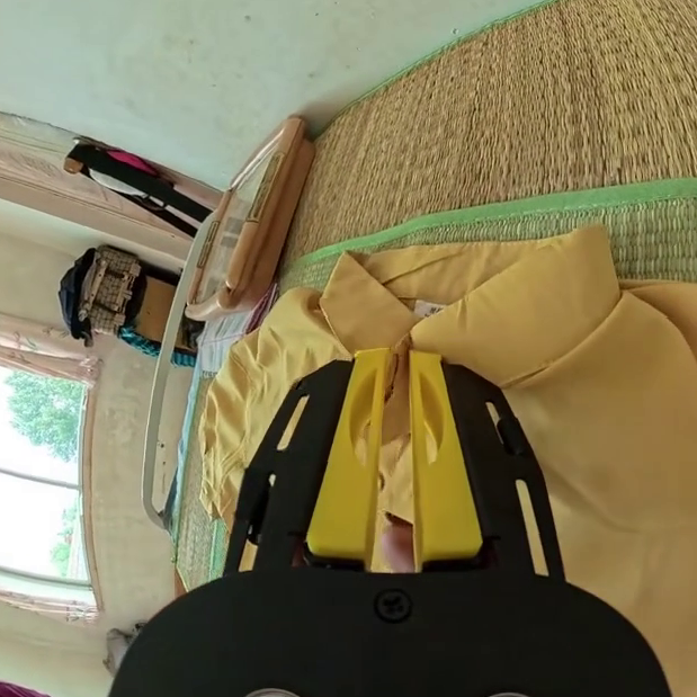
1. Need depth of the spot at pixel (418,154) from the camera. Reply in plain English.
0.211 meters, roughly.
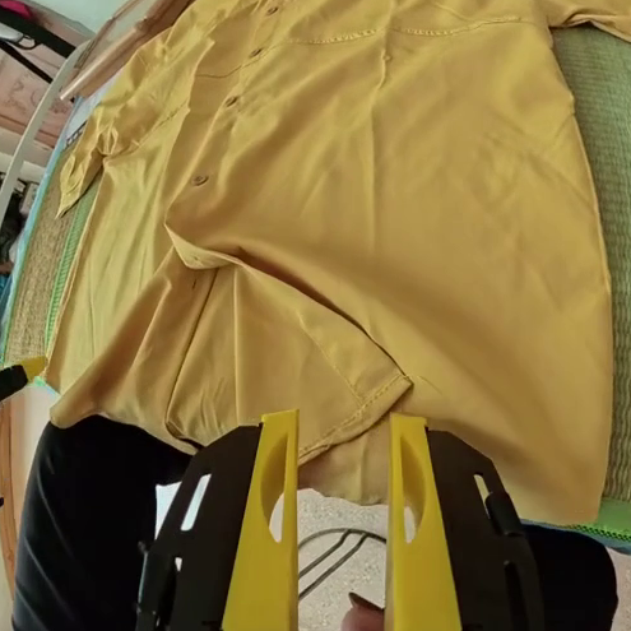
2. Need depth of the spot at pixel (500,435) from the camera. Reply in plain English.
0.192 meters, roughly.
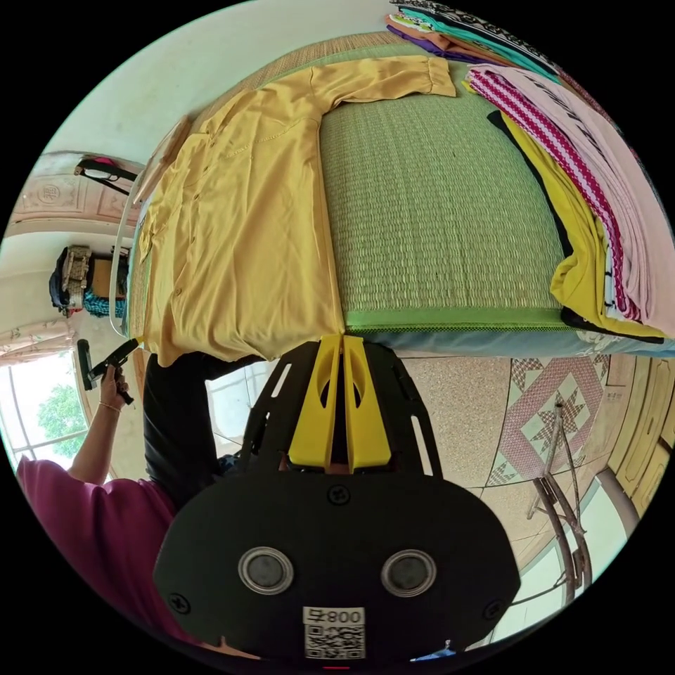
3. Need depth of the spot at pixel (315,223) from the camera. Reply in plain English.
0.237 meters, roughly.
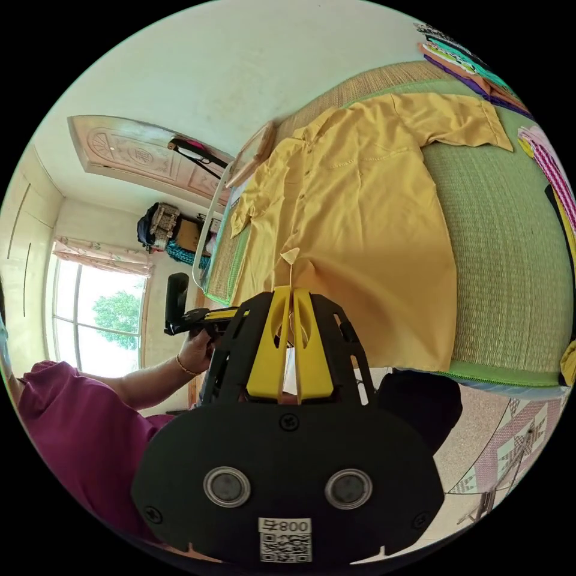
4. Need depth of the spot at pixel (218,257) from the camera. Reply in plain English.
1.028 meters, roughly.
